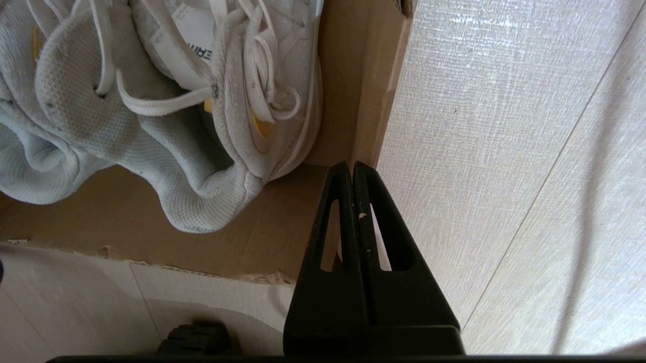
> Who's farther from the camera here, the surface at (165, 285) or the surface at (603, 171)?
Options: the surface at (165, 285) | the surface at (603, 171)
the surface at (165, 285)
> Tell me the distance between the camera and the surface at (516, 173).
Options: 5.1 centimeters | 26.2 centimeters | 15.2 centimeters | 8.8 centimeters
26.2 centimeters
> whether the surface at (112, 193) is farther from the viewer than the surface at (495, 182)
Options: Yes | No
No
